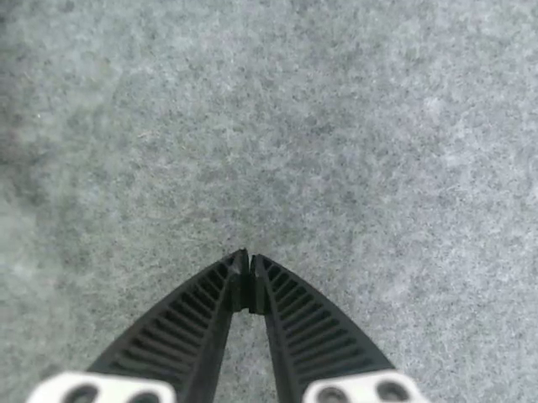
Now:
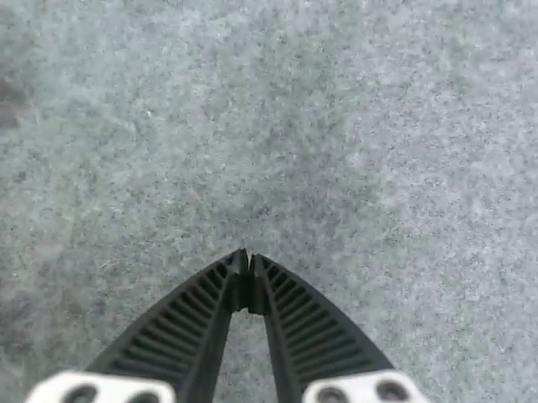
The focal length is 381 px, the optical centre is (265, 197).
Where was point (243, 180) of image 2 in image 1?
[313, 91]
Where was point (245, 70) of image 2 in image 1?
out of view
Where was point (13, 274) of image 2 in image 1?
[34, 115]
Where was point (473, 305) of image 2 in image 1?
[501, 284]
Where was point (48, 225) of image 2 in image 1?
[86, 72]
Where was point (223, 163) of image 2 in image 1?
[296, 65]
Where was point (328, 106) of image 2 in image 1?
[422, 39]
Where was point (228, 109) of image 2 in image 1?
[317, 6]
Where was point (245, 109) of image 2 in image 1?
[336, 13]
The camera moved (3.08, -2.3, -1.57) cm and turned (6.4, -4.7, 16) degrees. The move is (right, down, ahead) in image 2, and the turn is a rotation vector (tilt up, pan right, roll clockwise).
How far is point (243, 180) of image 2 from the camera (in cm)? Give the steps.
Same point in image 1: (313, 91)
Lens distortion: small
With the camera's turn undone = (313, 91) rotated by (-6.4, 4.7, -16) degrees = (318, 121)
Disparity in x = 318 - 243 = 75 px
Pixels from centre = 318 - 265 = 53 px
Depth = (focal length × move right - pixels from centre × move ahead) / disparity = (381 × 3.08 - 53 × (-1.57)) / 75 = (1173.48 - (-83.21)) / 75 = 1256.69 / 75 = 16.8 cm
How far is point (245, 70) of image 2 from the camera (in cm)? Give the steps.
Same point in image 1: out of view, so can't triangulate
Estimated depth ≈ 17.8 cm
